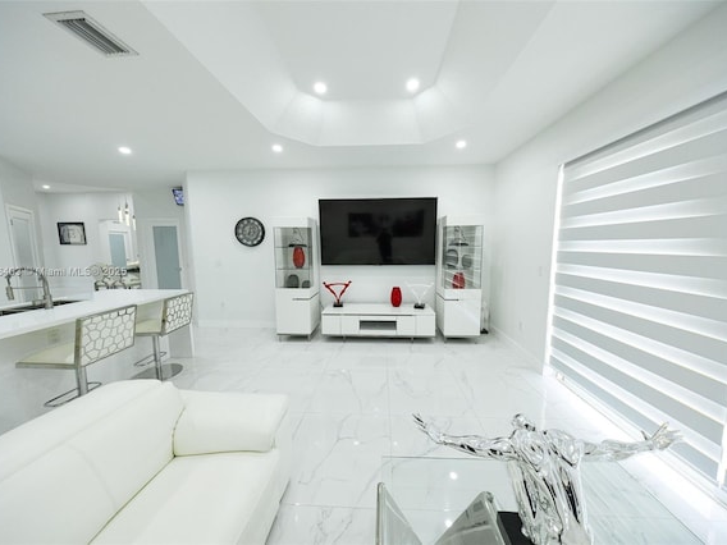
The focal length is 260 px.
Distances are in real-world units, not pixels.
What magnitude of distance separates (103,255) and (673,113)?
1002cm

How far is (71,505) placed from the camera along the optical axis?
2.88ft

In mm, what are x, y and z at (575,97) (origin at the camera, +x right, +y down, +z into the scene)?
(1792, -1467, 2081)

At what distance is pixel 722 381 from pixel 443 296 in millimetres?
2436

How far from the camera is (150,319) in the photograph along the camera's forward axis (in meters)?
2.91

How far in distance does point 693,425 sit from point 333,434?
2.23 m

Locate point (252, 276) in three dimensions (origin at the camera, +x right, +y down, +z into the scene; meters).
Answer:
(-1.83, 0.08, 4.38)

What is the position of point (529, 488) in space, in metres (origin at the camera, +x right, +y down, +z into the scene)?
(0.54, 0.70, 0.80)

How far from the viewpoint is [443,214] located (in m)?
3.95

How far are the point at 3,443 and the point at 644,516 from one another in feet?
7.75

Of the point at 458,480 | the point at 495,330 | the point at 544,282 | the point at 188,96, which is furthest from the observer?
the point at 495,330

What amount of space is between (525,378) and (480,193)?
2624 mm

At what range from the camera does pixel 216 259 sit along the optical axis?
14.4 feet

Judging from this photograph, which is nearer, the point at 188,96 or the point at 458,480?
the point at 458,480

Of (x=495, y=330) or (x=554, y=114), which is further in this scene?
(x=495, y=330)

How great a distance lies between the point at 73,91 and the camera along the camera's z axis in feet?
7.08

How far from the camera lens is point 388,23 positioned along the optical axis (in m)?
1.95

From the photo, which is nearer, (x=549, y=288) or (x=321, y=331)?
(x=549, y=288)

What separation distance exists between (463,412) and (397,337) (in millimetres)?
1625

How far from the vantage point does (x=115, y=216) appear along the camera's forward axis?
6675 millimetres

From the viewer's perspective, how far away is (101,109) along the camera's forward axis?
2410 millimetres

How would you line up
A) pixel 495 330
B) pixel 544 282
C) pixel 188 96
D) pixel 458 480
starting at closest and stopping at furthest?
pixel 458 480 < pixel 188 96 < pixel 544 282 < pixel 495 330

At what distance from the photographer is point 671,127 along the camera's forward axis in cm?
153
